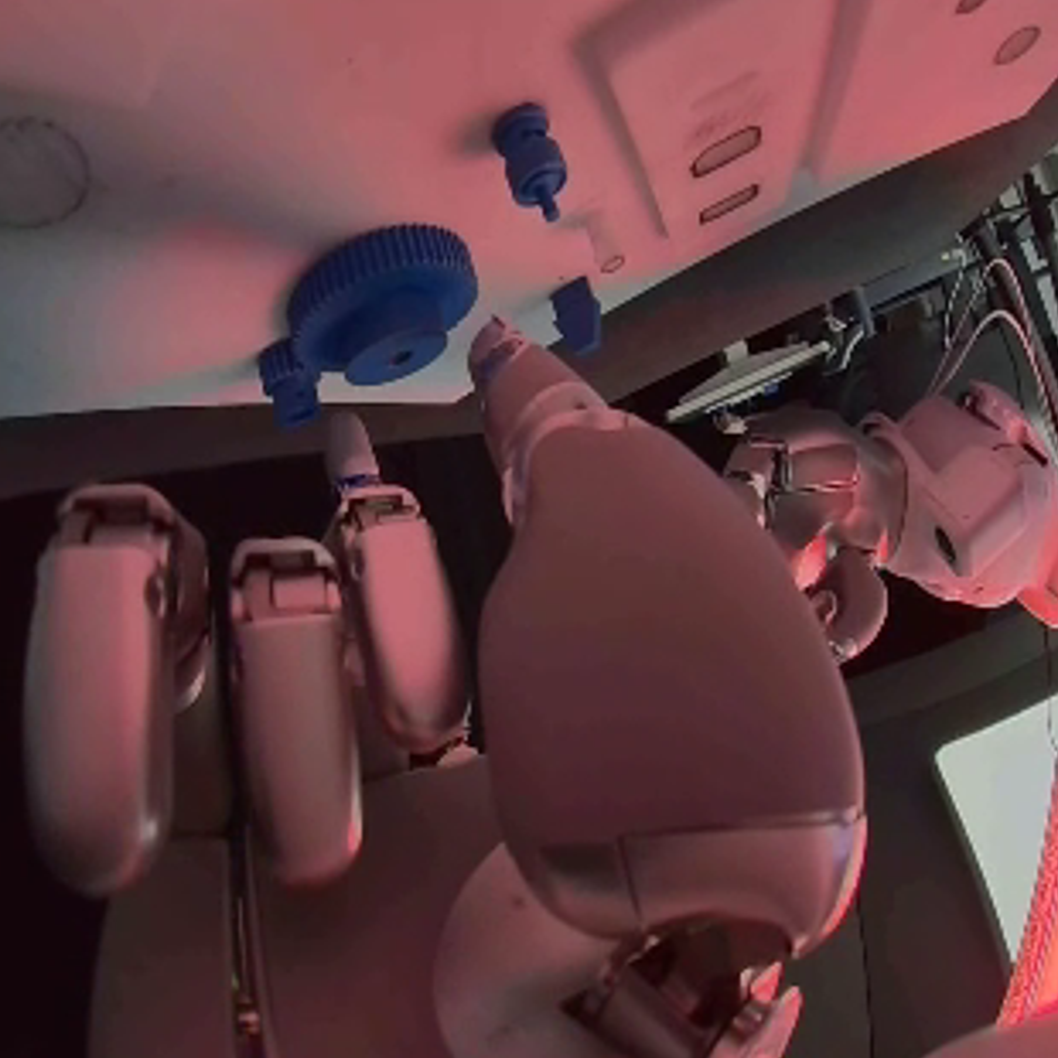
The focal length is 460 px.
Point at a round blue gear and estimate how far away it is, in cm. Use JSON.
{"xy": [373, 308], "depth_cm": 12.4}
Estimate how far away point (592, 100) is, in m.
0.095
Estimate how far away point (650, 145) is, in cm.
10.6
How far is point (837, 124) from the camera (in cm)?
10.8
